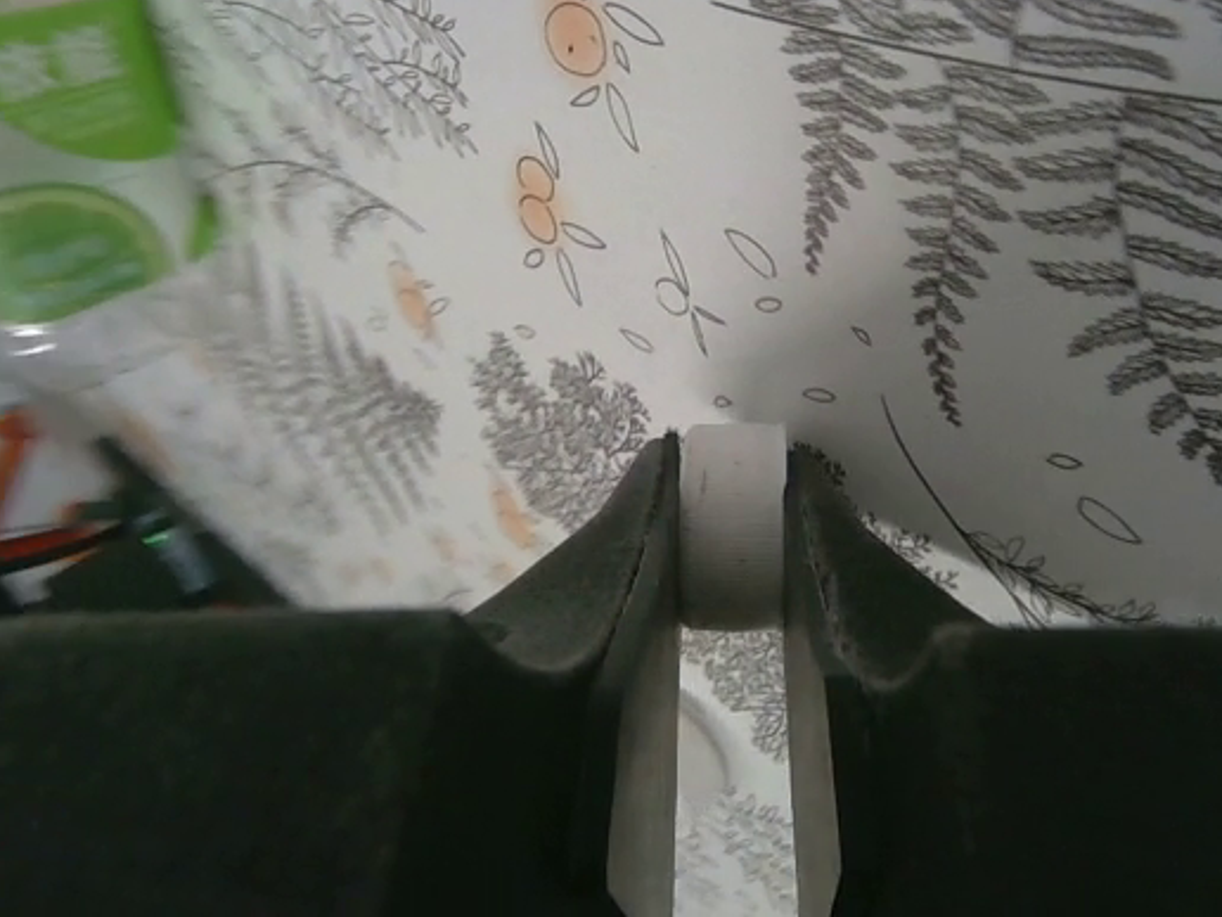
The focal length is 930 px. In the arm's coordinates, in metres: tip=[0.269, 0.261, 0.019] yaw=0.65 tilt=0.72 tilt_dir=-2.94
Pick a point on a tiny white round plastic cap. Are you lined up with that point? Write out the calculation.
Tiny white round plastic cap: pixel (735, 503)
Spot straight below the gripper: (761, 444)
Offset right in the picture ~ 0.010 m (as if seen from straight overhead; perspective puts the point's pixel left of the landing spot)
Offset up in the picture ~ 0.007 m (as if seen from straight overhead; perspective puts the point's pixel below the landing spot)
Picture right, in the arm's axes = (cos(yaw), sin(yaw)) = (cos(0.65), sin(0.65)) = (0.796, 0.605)
Picture up, in the arm's axes = (-sin(yaw), cos(yaw)) = (-0.605, 0.796)
Move = offset right * picture right + offset up * picture up = 0.010 * (0.796, 0.605) + 0.007 * (-0.605, 0.796) = (0.004, 0.012) m
New position = tip + move = (0.269, 0.261) + (0.004, 0.012) = (0.273, 0.273) m
Length of the move = sqrt(0.004**2 + 0.012**2) = 0.013 m
Lined up (within 0.02 m)? 0.013 < 0.02, so yes
